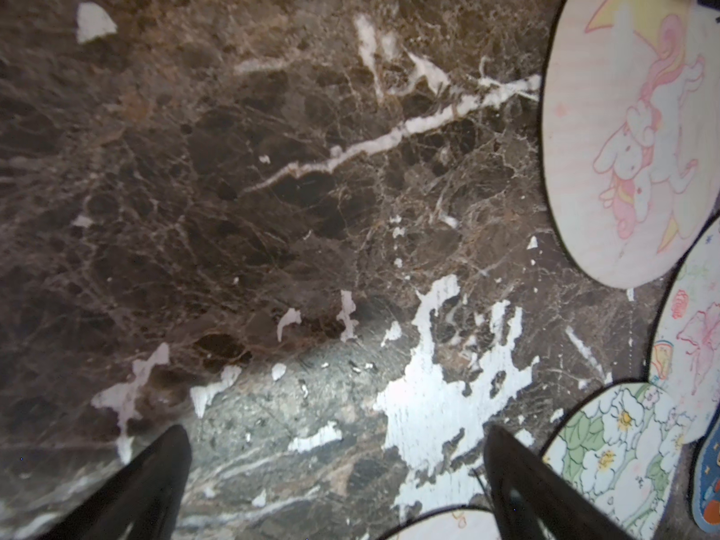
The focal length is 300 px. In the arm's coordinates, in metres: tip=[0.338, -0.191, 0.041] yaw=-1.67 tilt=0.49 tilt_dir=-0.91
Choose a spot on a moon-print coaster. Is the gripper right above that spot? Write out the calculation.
Moon-print coaster: pixel (646, 62)
Where the gripper would land: (309, 391)
Gap right in the image ≈ 0.188 m
Gap up in the image ≈ 0.143 m
Image right, in the arm's axes = (cos(yaw), sin(yaw)) = (cos(-1.67), sin(-1.67)) = (-0.099, -0.995)
Image up, in the arm's axes = (-sin(yaw), cos(yaw)) = (0.995, -0.099)
Move = gap right × image right + gap up × image up = 0.188 × (-0.099, -0.995) + 0.143 × (0.995, -0.099) = (0.124, -0.201) m
New position = tip + move = (0.338, -0.191) + (0.124, -0.201) = (0.462, -0.392) m
Length of the move = √(0.124² + (-0.201)²) = 0.236 m
Lined up (within 0.02 m)? 0.236 ≥ 0.02, so no
